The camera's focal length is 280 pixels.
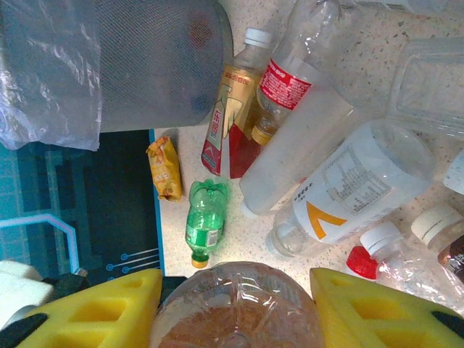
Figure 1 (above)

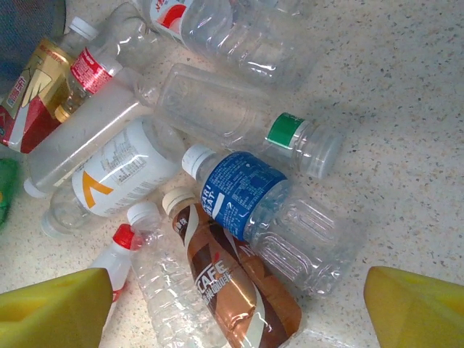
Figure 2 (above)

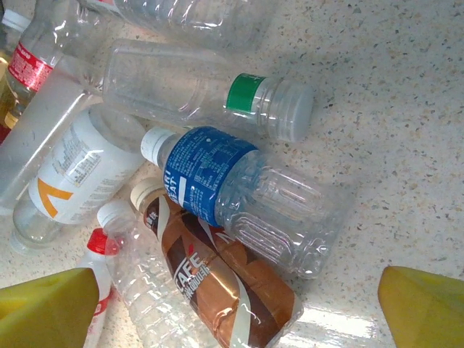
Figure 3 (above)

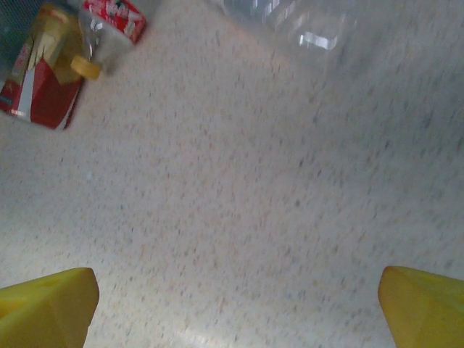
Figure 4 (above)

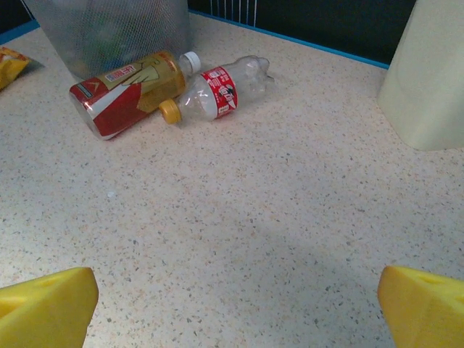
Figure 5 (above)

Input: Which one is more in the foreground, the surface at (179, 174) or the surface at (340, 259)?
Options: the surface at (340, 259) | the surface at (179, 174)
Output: the surface at (340, 259)
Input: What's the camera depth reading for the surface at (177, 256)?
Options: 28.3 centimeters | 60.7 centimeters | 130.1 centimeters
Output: 28.3 centimeters
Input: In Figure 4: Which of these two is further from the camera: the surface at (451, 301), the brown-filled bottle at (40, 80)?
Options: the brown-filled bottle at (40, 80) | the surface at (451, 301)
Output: the brown-filled bottle at (40, 80)
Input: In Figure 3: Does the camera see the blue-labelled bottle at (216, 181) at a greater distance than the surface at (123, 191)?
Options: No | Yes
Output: No
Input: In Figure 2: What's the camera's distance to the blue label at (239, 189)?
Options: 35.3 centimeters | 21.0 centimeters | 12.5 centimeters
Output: 21.0 centimeters
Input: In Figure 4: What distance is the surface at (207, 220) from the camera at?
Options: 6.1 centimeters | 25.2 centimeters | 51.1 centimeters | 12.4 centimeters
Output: 25.2 centimeters
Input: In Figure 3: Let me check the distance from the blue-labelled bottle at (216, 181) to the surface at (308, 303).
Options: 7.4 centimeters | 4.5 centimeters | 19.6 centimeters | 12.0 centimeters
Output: 12.0 centimeters
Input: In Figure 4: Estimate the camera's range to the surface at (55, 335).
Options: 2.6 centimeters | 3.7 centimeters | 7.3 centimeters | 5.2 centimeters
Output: 7.3 centimeters
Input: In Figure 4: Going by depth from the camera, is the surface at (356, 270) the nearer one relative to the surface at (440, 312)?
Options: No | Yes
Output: No
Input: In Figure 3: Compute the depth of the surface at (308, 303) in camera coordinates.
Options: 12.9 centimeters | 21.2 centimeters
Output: 21.2 centimeters
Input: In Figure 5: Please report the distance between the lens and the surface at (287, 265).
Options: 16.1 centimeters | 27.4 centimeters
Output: 27.4 centimeters
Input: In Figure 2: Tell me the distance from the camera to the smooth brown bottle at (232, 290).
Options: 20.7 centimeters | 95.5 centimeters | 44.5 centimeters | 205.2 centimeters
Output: 20.7 centimeters
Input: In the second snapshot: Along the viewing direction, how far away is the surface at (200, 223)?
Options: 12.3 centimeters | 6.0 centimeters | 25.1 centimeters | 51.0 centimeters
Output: 25.1 centimeters
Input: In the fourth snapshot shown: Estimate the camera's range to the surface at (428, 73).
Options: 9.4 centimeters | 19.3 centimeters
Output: 19.3 centimeters
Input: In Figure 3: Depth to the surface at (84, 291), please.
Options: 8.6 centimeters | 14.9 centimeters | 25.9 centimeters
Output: 8.6 centimeters
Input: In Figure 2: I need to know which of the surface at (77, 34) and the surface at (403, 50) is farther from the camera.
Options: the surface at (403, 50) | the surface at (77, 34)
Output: the surface at (77, 34)
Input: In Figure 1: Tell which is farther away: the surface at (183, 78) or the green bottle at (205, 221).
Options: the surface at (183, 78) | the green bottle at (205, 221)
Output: the green bottle at (205, 221)
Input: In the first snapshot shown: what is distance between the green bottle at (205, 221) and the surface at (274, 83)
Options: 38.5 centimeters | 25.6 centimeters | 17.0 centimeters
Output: 25.6 centimeters
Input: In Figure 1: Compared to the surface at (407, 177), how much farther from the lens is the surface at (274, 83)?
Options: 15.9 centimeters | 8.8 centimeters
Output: 8.8 centimeters
